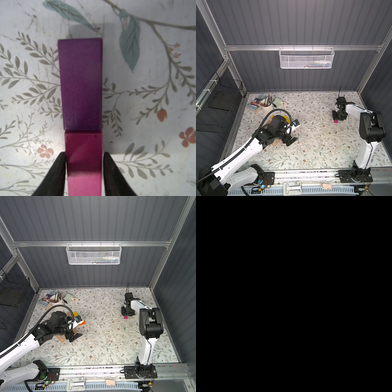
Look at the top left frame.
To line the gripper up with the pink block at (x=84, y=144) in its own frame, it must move 0.8 inches up.
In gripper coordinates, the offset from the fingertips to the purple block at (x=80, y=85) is 0.1 inches left, 2.4 inches up and 0.3 inches forward.
